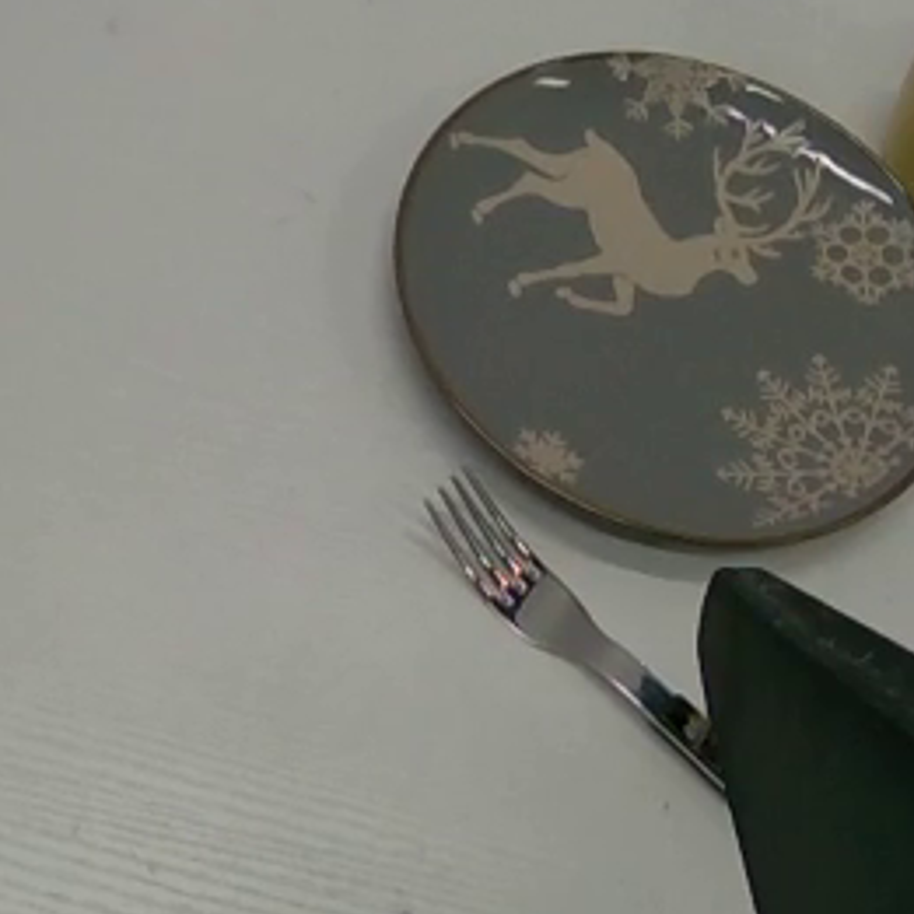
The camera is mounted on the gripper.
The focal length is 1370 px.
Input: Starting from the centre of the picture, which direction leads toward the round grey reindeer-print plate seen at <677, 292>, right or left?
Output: right
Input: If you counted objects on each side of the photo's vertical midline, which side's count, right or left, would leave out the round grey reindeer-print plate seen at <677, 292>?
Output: left
